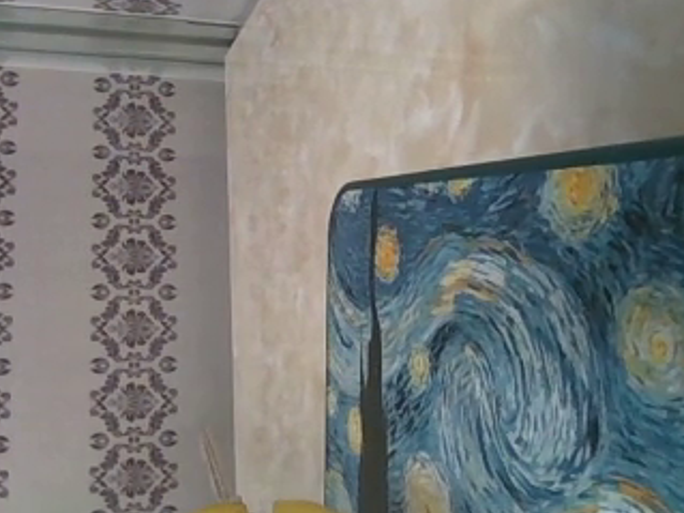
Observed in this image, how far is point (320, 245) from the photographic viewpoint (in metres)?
0.458

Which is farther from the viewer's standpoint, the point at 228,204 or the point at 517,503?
the point at 228,204

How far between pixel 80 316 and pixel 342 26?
364 mm

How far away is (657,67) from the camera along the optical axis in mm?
219

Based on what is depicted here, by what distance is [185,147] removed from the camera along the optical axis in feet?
2.379

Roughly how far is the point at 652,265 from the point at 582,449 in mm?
30

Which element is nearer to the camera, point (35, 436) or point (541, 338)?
point (541, 338)

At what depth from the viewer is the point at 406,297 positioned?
0.181m

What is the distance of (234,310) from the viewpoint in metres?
0.647

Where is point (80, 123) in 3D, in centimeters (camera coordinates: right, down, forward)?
(-22.3, -11.3, 69.7)

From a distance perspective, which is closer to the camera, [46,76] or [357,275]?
[357,275]

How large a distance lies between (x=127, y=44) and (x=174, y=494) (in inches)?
14.86

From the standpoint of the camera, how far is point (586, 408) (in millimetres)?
123

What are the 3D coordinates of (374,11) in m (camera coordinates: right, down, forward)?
(0.014, -0.113, 0.390)

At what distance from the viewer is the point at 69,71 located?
0.699m

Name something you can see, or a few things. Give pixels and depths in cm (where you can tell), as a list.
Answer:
- box [644,436]: 11.2 cm
- key [224,486]

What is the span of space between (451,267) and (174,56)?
60.5cm

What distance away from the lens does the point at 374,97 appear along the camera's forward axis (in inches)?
15.44
